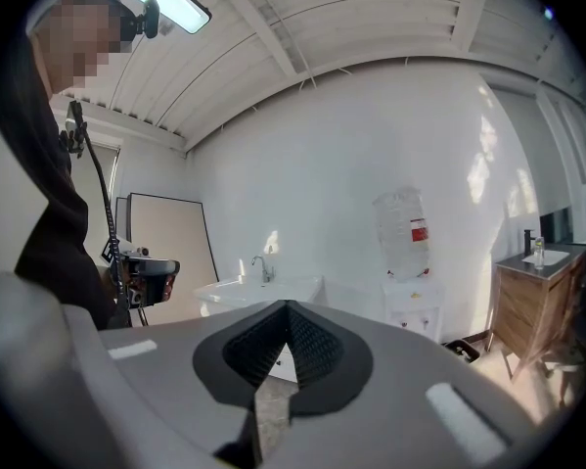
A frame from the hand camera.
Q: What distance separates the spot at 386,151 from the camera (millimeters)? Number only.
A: 942
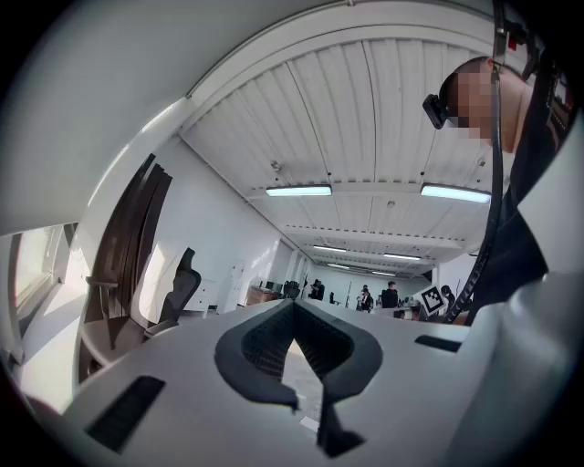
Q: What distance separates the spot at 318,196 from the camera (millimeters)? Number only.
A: 2801
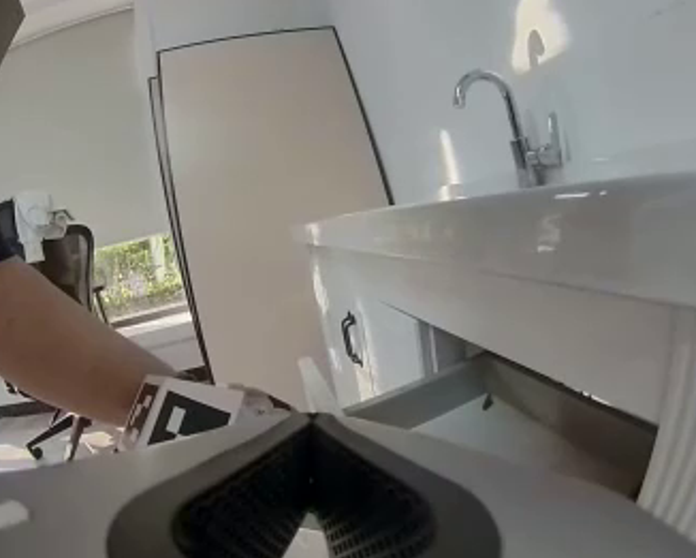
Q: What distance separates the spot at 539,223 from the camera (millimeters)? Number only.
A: 163
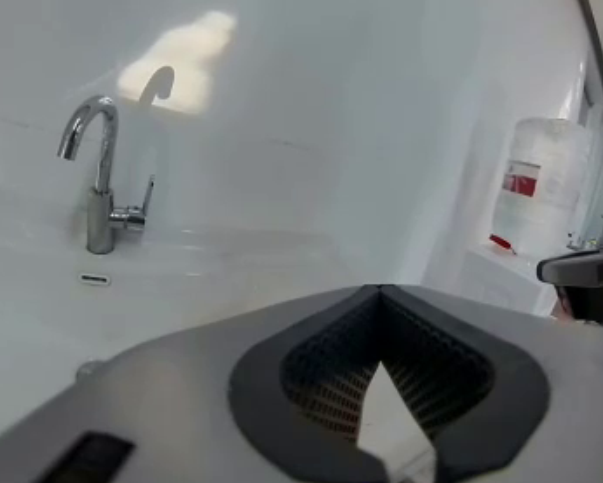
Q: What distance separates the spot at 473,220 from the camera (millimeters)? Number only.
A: 1019
